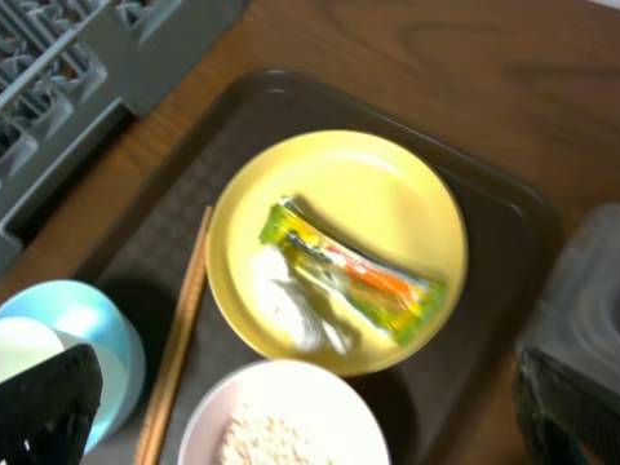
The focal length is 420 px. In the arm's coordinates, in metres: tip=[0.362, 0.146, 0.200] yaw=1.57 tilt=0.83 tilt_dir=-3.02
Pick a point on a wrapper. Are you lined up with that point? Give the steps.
Wrapper: pixel (358, 270)
Spot straight below the gripper: (339, 396)
Offset right in the picture ≈ 0.015 m
Offset up in the picture ≈ 0.085 m
Picture right, in the arm's axes = (cos(yaw), sin(yaw)) = (cos(1.57), sin(1.57)) = (0.001, 1.000)
Picture up, in the arm's axes = (-sin(yaw), cos(yaw)) = (-1.000, 0.001)
Move = offset right · picture right + offset up · picture up = 0.015 · (0.001, 1.000) + 0.085 · (-1.000, 0.001) = (-0.085, 0.015) m
Goal = tip + move = (0.362, 0.146) + (-0.085, 0.015) = (0.277, 0.161) m
Length of the move = √((-0.085)² + 0.015²) = 0.086 m
Lined up (within 0.02 m)? 0.086 ≥ 0.02, so no
